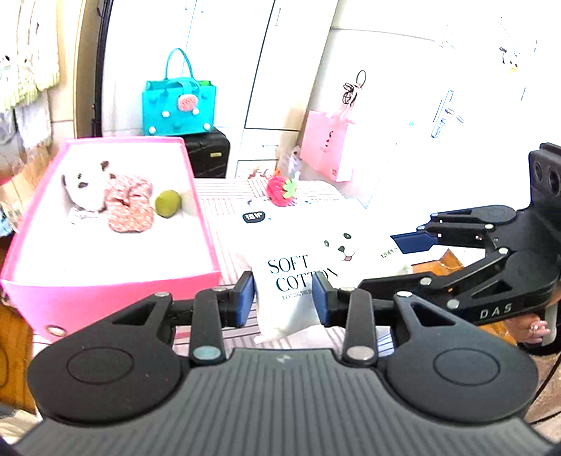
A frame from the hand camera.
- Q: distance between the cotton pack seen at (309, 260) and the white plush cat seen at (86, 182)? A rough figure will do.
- 13in
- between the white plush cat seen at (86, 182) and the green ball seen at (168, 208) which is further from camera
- The green ball
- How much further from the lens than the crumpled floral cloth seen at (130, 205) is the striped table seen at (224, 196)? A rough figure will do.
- 5in
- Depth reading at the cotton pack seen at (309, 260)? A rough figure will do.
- 7in
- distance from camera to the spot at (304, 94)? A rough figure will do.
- 51in
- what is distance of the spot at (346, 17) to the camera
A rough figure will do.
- 40in
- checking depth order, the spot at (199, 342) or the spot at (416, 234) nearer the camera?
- The spot at (199, 342)
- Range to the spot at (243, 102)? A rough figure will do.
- 46in
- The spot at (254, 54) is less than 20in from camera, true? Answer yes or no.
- No
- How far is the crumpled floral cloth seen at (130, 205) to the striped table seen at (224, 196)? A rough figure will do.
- 7in
